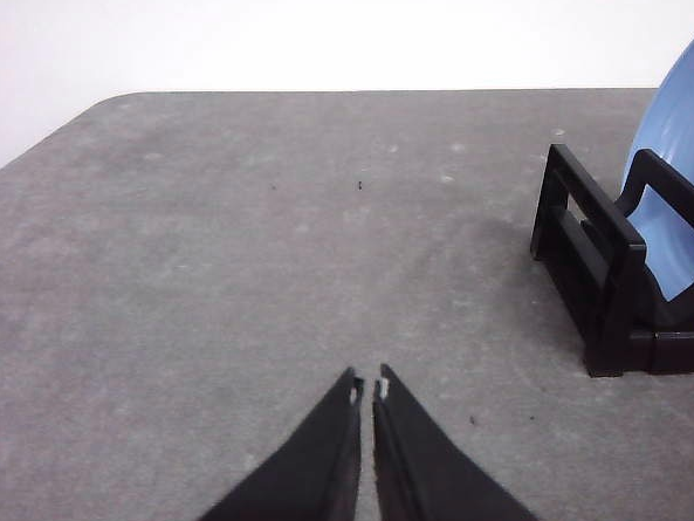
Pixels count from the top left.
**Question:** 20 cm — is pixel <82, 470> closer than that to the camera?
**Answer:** no

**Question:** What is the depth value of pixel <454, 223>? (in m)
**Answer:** roughly 0.410 m

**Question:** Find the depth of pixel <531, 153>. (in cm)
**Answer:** roughly 51.3 cm

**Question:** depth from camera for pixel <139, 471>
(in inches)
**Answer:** roughly 9.5 in

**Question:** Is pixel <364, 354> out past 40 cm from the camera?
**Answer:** no

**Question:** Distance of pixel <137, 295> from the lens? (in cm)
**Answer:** roughly 35.1 cm

